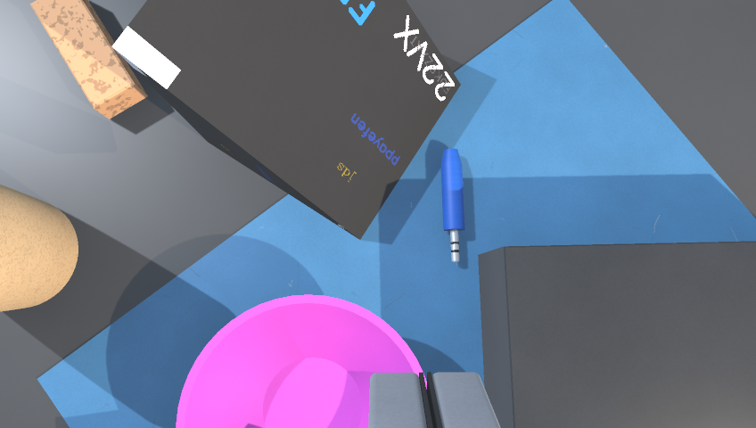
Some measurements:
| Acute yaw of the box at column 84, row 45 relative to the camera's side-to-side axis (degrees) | 57 |
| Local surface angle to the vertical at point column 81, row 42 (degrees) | 90 |
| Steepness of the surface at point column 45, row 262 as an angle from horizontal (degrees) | 87 |
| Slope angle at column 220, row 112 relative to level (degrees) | 50 |
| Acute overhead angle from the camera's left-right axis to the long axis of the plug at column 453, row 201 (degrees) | 89 |
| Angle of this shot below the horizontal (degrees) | 82 |
